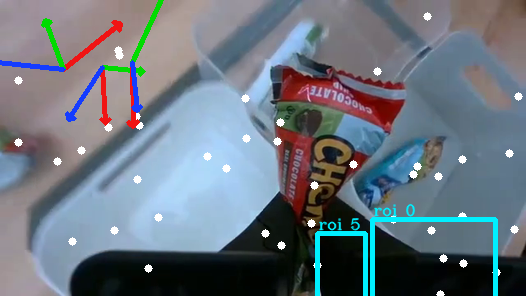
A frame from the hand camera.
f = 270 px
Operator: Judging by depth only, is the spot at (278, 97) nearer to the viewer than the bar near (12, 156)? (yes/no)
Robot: Yes
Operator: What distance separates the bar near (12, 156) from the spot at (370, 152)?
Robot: Approximately 22.9 centimeters
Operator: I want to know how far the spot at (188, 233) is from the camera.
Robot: Approximately 20.9 centimeters
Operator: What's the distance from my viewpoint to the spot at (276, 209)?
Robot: Approximately 8.1 centimeters
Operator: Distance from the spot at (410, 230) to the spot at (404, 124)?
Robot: Approximately 11.5 centimeters
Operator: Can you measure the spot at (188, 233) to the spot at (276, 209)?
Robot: Approximately 15.1 centimeters
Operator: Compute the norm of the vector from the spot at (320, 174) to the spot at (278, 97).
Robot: Approximately 2.7 centimeters
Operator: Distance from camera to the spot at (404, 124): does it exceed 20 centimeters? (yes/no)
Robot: Yes
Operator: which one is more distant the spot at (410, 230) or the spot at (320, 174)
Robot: The spot at (410, 230)
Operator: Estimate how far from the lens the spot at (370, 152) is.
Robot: Approximately 7.9 centimeters
